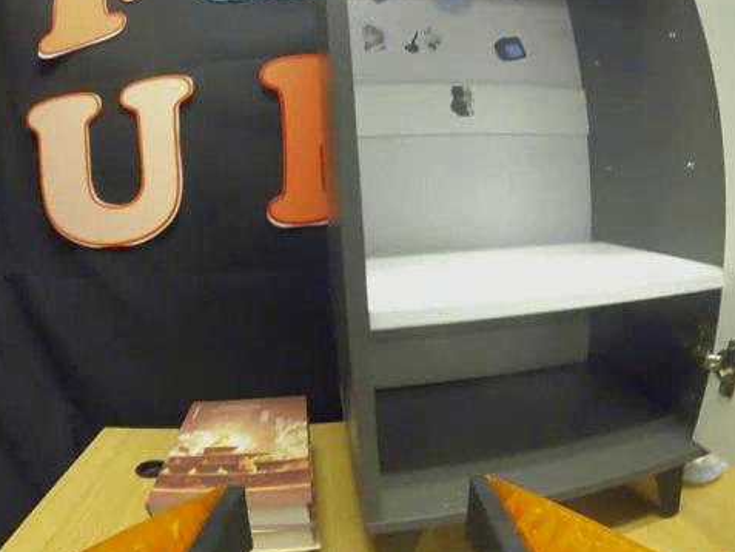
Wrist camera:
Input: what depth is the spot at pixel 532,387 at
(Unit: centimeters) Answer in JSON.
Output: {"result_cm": 60.5}
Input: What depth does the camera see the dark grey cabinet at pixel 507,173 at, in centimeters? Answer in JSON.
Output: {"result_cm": 64.8}
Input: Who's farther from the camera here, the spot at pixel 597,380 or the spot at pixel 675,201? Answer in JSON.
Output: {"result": "spot at pixel 597,380"}
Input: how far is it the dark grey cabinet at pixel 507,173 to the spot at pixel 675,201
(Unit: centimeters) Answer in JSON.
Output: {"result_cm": 24.0}
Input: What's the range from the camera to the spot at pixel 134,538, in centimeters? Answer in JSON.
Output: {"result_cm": 10.2}
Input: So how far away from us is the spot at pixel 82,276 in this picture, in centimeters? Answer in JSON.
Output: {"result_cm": 78.9}
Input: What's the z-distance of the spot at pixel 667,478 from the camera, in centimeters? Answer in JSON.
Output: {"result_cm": 45.0}
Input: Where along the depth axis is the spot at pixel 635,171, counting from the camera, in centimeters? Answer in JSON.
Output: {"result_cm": 54.8}
